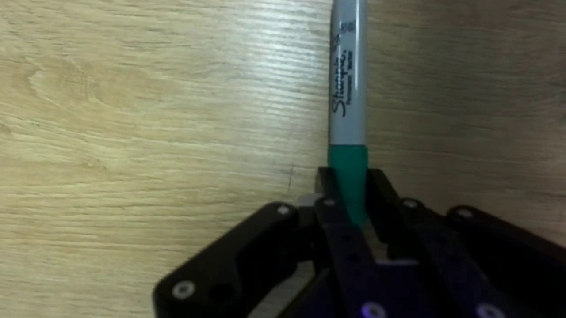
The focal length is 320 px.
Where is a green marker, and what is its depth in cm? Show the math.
Position in the image: (346, 98)
Opposite edges: (329, 112), (365, 112)
Size in pixels = 365 - 329 = 36 px
Real size ≈ 1.8 cm
Distance from the camera = focal length · real size / size in pixels = 320 · 1.8 / 36 = 16.0 cm
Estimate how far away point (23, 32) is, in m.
0.18
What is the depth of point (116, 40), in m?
0.18
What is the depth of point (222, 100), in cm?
18.2
